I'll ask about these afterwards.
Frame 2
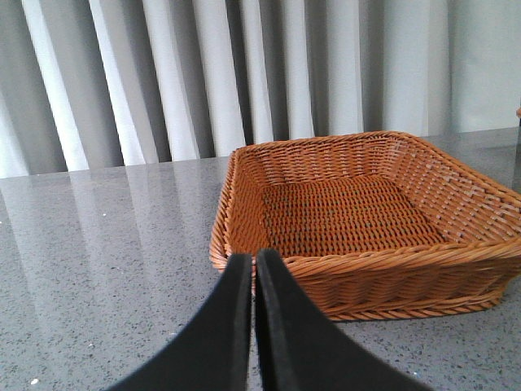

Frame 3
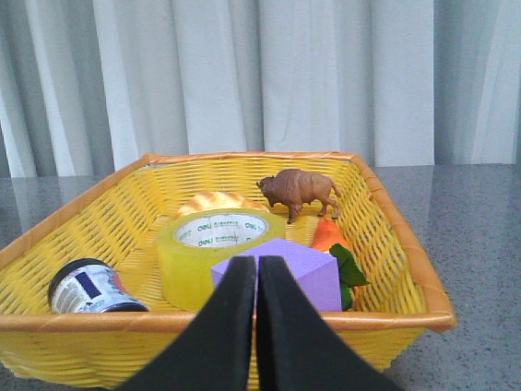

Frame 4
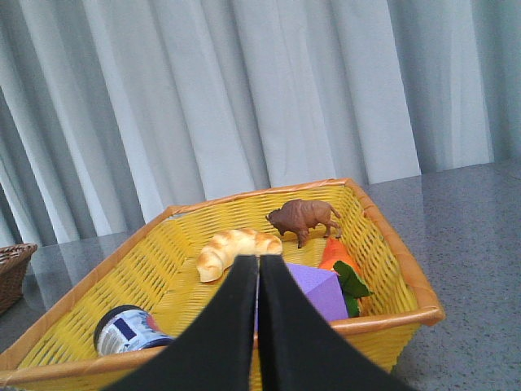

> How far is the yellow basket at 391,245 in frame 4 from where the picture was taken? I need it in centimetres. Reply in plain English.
Relative to the camera, the yellow basket at 391,245 in frame 4 sits at a depth of 32.8 centimetres.
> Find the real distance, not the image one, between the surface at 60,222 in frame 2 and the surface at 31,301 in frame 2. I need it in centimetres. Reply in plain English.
The real-world distance between the surface at 60,222 in frame 2 and the surface at 31,301 in frame 2 is approximately 19.0 centimetres.
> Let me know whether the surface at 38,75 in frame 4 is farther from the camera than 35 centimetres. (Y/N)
Y
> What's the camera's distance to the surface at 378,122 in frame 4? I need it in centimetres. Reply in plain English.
The range from the camera to the surface at 378,122 in frame 4 is 73.5 centimetres.
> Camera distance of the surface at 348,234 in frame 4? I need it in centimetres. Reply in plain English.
The estimated depth of the surface at 348,234 in frame 4 from the camera is 47.8 centimetres.
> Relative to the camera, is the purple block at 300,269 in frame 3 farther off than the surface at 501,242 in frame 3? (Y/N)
N
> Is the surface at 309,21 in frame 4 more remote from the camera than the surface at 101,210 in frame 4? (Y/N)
N
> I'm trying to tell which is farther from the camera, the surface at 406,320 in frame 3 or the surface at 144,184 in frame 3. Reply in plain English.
Seen from the camera, of the surface at 406,320 in frame 3 and the surface at 144,184 in frame 3 the further one is the surface at 144,184 in frame 3.
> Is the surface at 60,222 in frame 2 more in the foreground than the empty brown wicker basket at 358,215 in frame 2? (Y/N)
N
